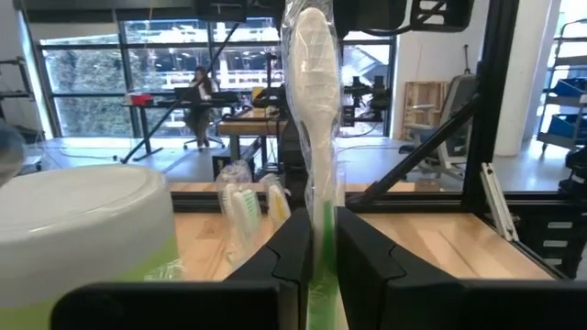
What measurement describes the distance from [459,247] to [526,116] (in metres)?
4.00

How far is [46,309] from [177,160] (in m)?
4.08

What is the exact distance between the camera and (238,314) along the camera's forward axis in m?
0.04

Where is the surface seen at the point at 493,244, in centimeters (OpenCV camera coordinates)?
(33.0, 12.7, 48.9)

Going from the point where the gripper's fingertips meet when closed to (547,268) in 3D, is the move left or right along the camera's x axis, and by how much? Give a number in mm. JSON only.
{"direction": "right", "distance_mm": 355}

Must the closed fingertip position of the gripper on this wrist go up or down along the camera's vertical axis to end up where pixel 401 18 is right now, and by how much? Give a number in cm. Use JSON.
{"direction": "up", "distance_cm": 11.2}

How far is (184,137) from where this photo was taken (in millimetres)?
4150

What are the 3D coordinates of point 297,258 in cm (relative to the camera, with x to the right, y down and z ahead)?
(0.0, 2.0, 6.7)

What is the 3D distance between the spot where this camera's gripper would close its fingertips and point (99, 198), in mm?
112

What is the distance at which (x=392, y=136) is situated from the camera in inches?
169.43

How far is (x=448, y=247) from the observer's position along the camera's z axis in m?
0.48

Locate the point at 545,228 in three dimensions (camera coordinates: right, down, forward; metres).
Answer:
(0.505, 0.123, 0.593)

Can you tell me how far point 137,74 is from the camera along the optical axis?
414.5cm

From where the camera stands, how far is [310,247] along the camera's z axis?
0.08 meters

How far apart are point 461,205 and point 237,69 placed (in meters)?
3.97

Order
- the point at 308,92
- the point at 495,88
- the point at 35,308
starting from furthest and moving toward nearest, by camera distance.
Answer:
the point at 495,88 → the point at 35,308 → the point at 308,92

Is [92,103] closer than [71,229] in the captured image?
No

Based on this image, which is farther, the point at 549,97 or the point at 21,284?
the point at 549,97

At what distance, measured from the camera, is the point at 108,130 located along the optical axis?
440.7 cm

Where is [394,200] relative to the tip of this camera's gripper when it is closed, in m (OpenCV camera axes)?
(0.201, 0.050, 0.521)

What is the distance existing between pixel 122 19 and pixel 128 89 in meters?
0.92

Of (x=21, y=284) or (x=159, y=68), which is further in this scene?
(x=159, y=68)

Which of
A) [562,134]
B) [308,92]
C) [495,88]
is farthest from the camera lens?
[562,134]

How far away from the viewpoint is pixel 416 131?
2.25m

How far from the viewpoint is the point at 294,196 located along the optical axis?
0.60m

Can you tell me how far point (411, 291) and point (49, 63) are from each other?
570.1 cm

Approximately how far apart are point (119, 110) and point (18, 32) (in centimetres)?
145.3
